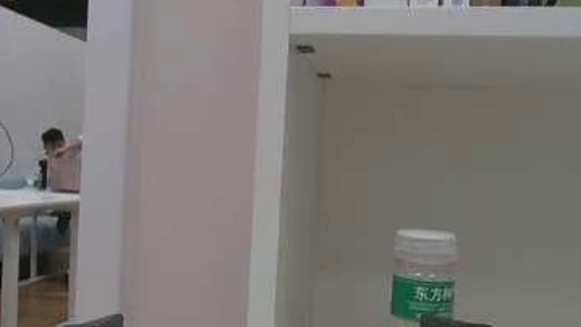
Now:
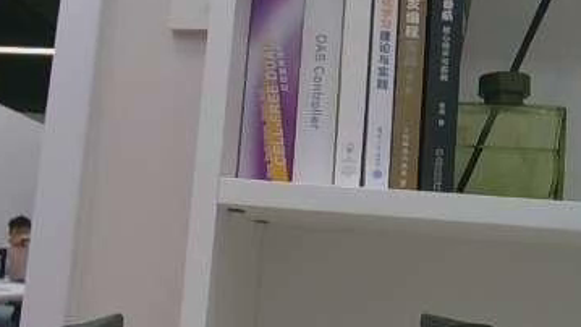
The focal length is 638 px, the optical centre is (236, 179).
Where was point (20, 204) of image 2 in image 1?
[54, 115]
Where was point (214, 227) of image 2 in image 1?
[286, 61]
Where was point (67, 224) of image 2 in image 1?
[120, 94]
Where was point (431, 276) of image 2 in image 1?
[501, 127]
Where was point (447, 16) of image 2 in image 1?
out of view
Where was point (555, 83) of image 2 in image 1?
out of view
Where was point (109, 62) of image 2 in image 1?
out of view
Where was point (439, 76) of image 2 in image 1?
out of view
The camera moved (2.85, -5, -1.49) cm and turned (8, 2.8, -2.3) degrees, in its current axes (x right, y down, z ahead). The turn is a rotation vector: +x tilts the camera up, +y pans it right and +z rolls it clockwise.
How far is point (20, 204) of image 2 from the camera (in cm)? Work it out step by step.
Match in image 1: (54, 115)
Lens distortion: small
Corrected for the turn = (54, 115) rotated by (-8, -2.8, 2.3) degrees = (22, 196)
Shift in y = 196 − 204 = -8 px, too small to triangulate
Depth by eye ≈ 546.8 cm
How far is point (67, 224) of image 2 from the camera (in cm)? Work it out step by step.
Match in image 1: (120, 94)
Lens distortion: small
Corrected for the turn = (120, 94) rotated by (-8, -2.8, 2.3) degrees = (90, 178)
Shift in y = 178 − 224 = -46 px
Pixels from centre = 178 − 179 = -1 px
Depth = (focal length × move down − pixels from centre × move ahead) ÷ shift = (638 × (-5) − (-1) × (-1.49)) ÷ (-46) = (-3190 − 1.49) ÷ (-46) = -3191.49 ÷ (-46) = 69.4 cm
